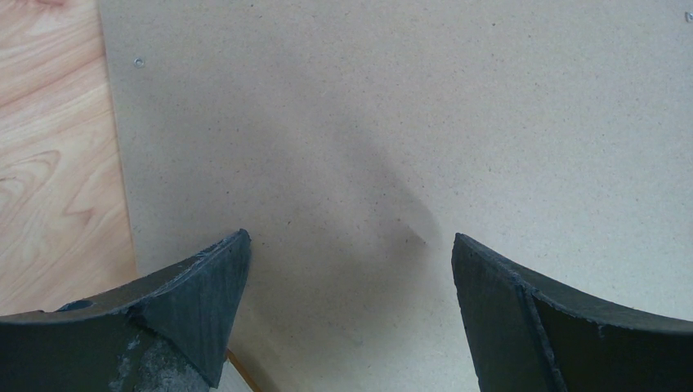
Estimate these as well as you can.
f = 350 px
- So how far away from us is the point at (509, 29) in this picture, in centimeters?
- It's roughly 20.3 centimeters from the lens.
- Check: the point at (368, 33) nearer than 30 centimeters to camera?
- yep
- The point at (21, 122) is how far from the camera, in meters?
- The depth is 0.139 meters.
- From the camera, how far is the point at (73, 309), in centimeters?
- It's 7.1 centimeters away.
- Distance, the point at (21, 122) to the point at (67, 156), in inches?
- Around 0.8 inches.
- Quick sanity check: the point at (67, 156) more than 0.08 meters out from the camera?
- yep
